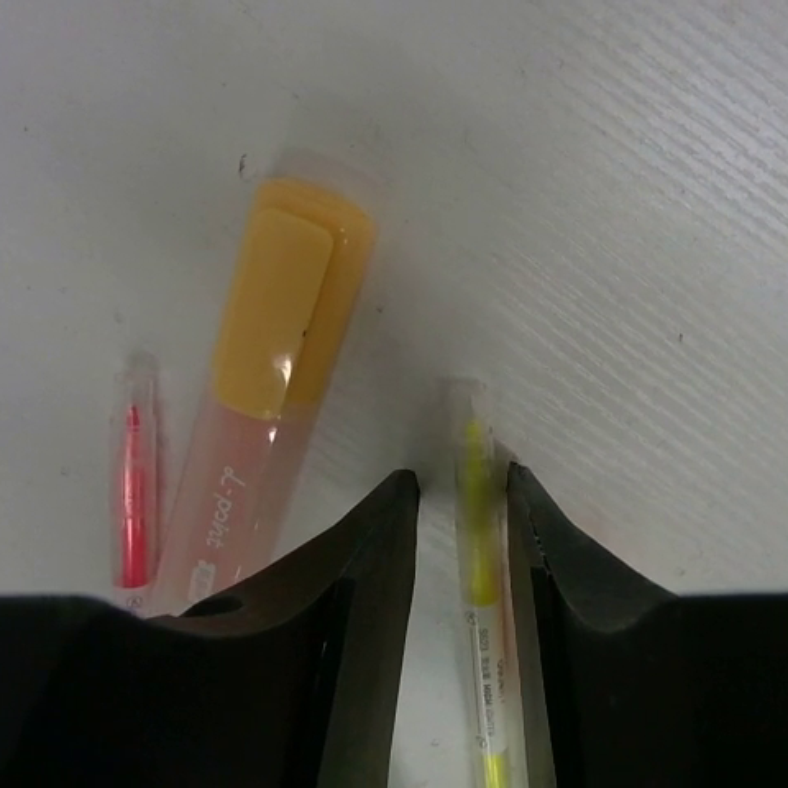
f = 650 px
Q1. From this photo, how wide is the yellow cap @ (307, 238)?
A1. 2.3 centimeters.

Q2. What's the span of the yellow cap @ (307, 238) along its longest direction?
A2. 4.7 centimeters.

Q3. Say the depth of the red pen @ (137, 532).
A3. 15.5 centimeters.

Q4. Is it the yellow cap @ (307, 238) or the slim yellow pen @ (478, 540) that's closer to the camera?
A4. The yellow cap.

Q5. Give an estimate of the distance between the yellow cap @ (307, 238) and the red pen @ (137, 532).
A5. 8.7 centimeters.

